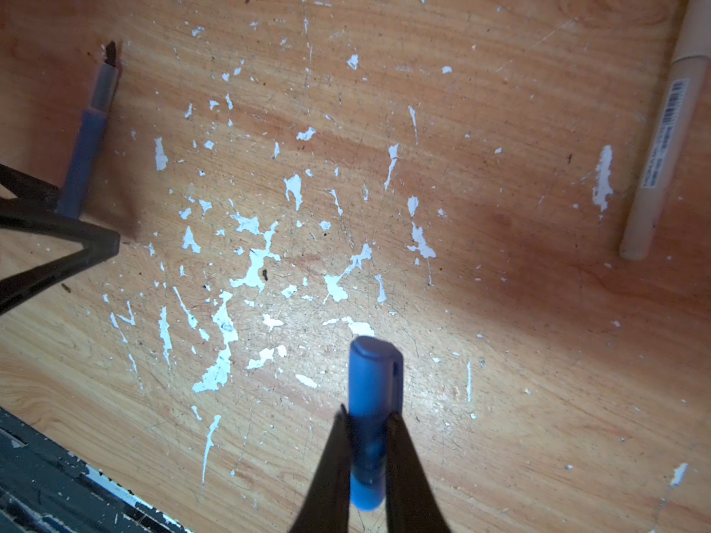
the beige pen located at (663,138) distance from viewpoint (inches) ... 4.8
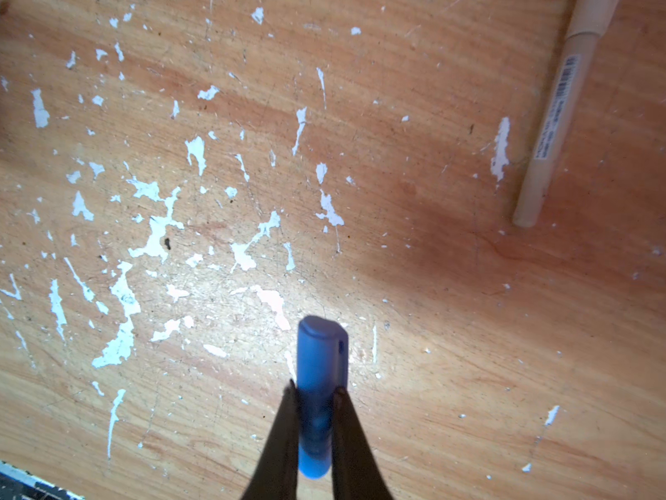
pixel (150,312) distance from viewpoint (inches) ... 6.5
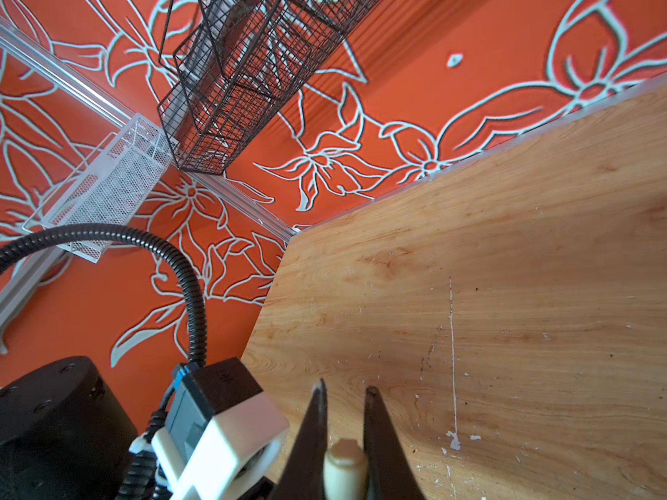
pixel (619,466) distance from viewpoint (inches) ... 7.4
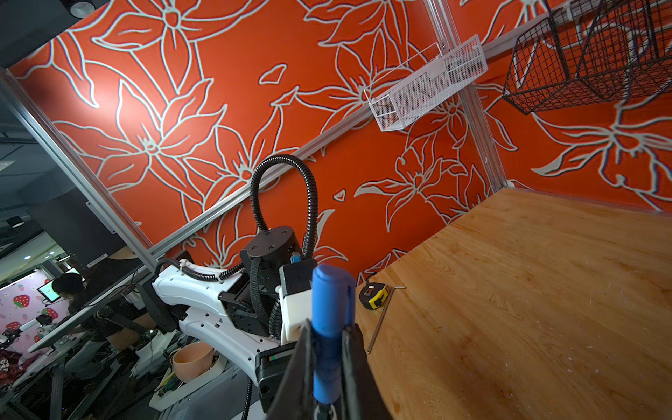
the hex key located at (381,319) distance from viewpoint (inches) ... 22.9
